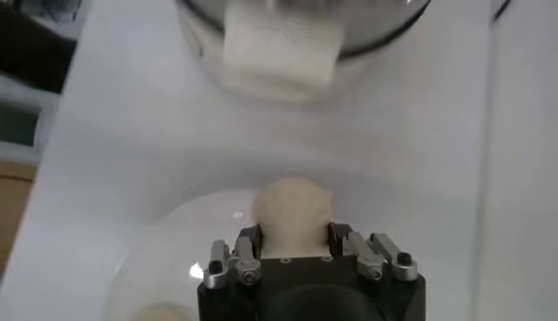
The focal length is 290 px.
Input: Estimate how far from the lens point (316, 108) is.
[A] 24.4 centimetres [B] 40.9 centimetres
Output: B
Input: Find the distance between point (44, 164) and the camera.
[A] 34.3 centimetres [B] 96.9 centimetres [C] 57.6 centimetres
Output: A
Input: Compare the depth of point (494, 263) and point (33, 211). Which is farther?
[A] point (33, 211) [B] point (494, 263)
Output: B
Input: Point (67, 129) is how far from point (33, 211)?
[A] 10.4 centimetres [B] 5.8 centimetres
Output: A
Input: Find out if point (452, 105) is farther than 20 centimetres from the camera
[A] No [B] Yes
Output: B
